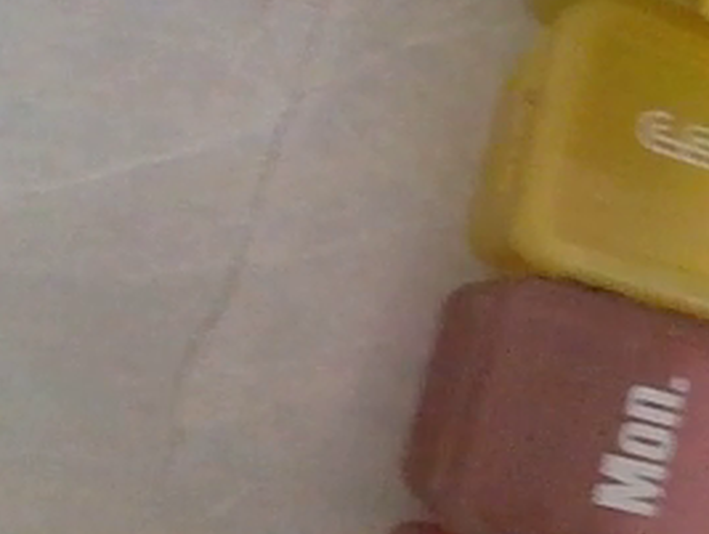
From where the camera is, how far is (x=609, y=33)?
0.103 meters

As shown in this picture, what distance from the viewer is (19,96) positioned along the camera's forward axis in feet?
0.380

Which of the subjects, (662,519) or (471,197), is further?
(471,197)

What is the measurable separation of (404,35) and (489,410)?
0.048 meters

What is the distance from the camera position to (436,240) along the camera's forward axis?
0.125m

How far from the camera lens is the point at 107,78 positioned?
0.118 m

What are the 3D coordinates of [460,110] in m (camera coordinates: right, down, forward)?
(0.013, -0.019, 0.126)

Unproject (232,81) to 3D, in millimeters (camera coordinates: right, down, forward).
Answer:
(-14, -21, 121)

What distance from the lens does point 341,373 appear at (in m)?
0.122

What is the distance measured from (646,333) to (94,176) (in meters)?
0.062

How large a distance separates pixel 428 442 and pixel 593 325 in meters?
0.022

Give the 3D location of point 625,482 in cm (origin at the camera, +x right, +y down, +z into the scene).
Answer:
(2.7, 2.2, 10.3)

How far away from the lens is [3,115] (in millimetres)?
115

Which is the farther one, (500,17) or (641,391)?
(500,17)

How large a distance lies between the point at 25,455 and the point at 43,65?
0.141ft

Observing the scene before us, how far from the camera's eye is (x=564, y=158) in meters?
0.102

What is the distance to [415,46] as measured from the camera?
0.125 metres

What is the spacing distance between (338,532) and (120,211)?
0.045 m

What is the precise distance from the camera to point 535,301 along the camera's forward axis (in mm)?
102

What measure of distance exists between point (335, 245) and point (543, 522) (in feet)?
0.133
